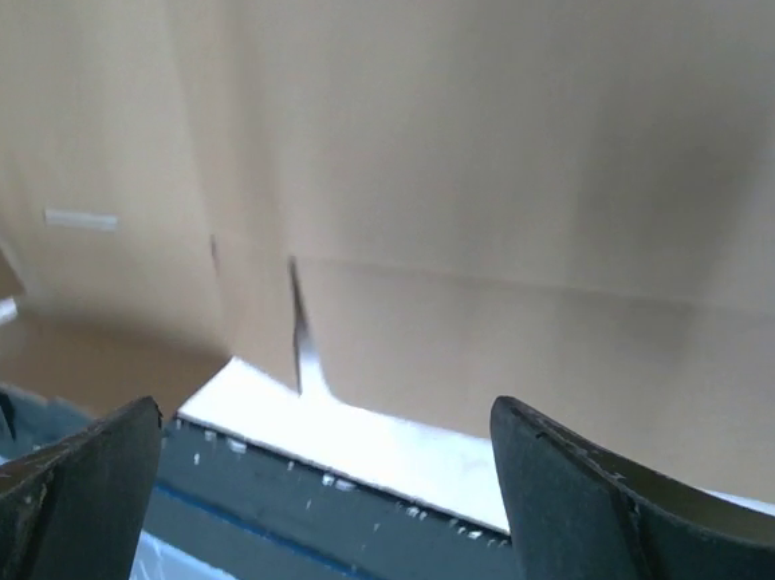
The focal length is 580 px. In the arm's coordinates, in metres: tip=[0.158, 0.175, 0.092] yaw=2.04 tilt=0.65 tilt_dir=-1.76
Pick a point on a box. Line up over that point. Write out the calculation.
Box: pixel (559, 198)
Going straight down, the gripper lands at: (445, 289)
Offset right in the image ≈ 0.035 m
Offset up in the image ≈ 0.040 m
Image right, in the arm's axes = (cos(yaw), sin(yaw)) = (cos(2.04), sin(2.04)) = (-0.452, 0.892)
Image up, in the arm's axes = (-sin(yaw), cos(yaw)) = (-0.892, -0.452)
Move = offset right × image right + offset up × image up = 0.035 × (-0.452, 0.892) + 0.040 × (-0.892, -0.452) = (-0.052, 0.013) m
Target = tip + move = (0.158, 0.175) + (-0.052, 0.013) = (0.106, 0.188) m
Distance to move = √((-0.052)² + 0.013²) = 0.054 m
Lined up before the move (within 0.02 m)? 0.054 ≥ 0.02, so no
